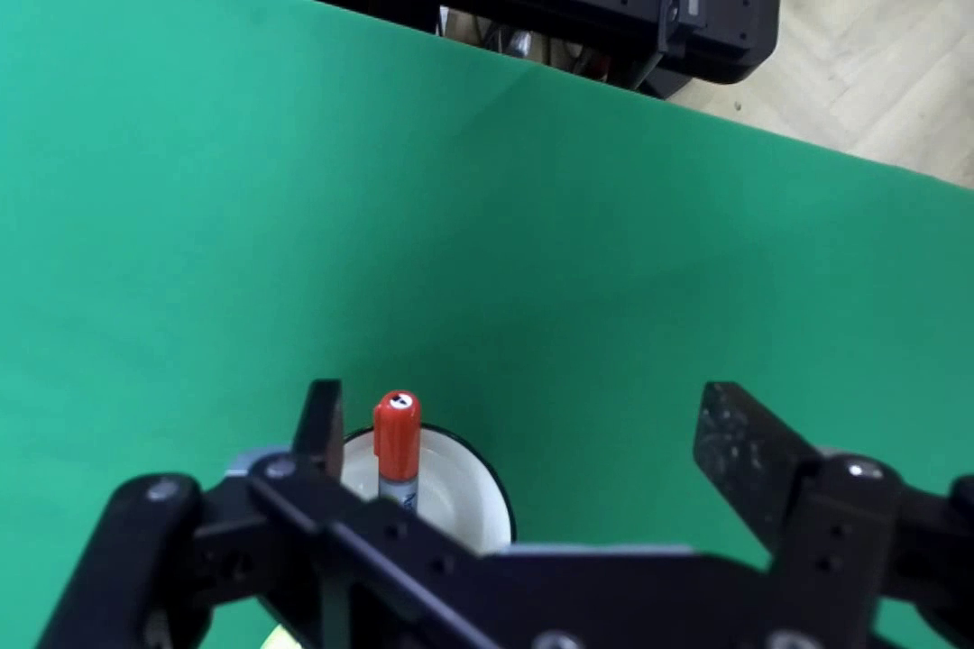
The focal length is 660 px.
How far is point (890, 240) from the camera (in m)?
0.436
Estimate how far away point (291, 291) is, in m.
0.373
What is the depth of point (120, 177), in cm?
37.8
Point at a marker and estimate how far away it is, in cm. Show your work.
Pixel: (399, 408)
Endpoints: (374, 451), (418, 451)
Span in the image = 418 - 374 = 44 px
True span ~ 1.8 cm
Distance = focal length * true span / span in the image = 660 * 1.8 / 44 = 27.0 cm
